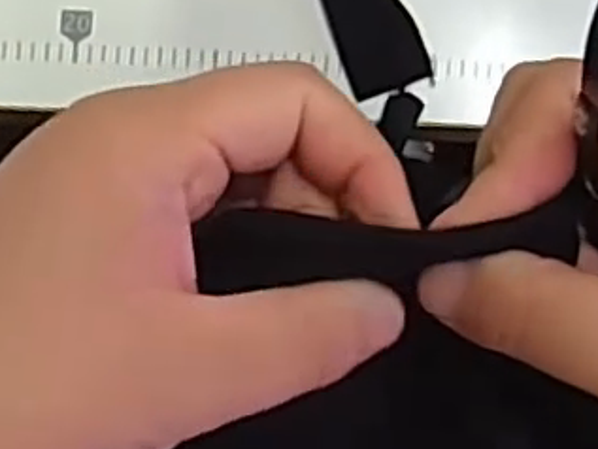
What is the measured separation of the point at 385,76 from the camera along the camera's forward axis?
1.284 ft

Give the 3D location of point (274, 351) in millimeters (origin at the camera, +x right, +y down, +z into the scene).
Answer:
(-5, 25, 219)

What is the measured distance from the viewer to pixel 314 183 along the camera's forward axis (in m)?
0.234

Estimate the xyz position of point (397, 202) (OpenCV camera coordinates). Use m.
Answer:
(0.020, -0.005, 0.226)

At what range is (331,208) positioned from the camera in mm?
234

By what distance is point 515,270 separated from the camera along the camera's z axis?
21.9 cm

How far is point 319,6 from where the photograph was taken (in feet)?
1.298

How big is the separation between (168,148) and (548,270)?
7.9 cm

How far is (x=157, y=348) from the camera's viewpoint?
213 millimetres

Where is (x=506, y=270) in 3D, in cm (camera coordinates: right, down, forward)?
(4.2, 0.9, 21.9)

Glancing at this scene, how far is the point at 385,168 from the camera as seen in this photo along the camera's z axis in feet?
0.738

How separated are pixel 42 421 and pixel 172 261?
3.7cm

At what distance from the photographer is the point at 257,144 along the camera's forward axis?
0.219 meters

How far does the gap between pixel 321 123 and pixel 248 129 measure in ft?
0.052

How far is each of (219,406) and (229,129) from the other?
54mm

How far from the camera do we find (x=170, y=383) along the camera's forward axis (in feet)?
0.702
